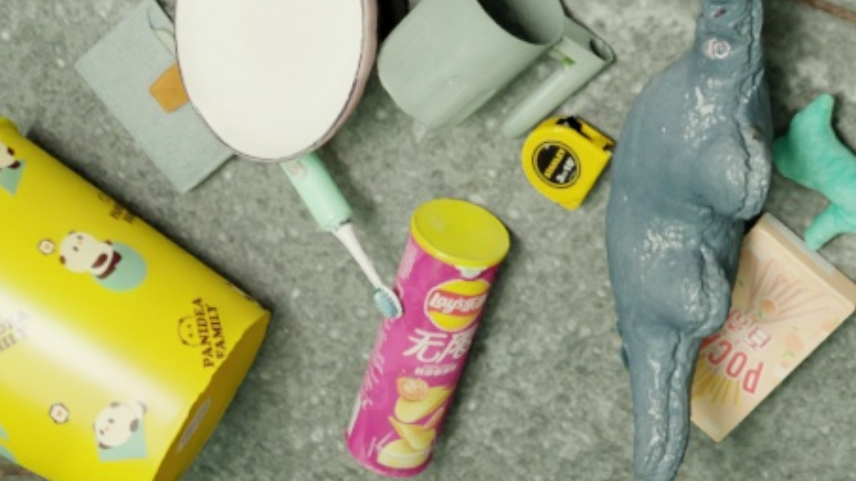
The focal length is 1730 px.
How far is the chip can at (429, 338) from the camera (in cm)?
125.4
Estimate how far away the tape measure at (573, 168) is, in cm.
117.2
